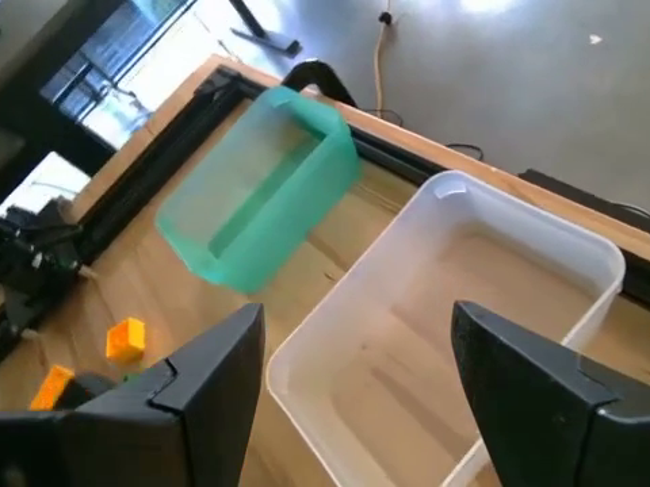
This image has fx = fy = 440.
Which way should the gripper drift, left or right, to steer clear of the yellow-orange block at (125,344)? Right
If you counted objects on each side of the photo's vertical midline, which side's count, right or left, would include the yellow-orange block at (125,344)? Left
